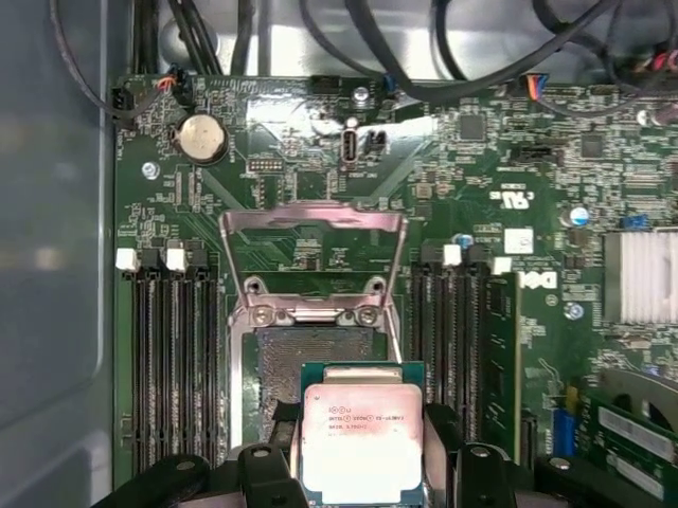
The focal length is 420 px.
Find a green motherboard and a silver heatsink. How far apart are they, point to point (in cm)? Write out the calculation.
Green motherboard: at (498, 177), depth ≈ 19.6 cm
Silver heatsink: at (641, 258), depth ≈ 18.8 cm
Offset across the image ≈ 7.3 cm
Depth offset = 19.6 − 18.8 = 0.8 cm
Distance = √(offset across the image² + depth offset²) = √(7.3² + 0.8²) = 7.3 cm
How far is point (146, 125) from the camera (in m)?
0.190
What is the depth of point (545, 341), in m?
0.196
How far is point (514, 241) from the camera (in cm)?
19.6
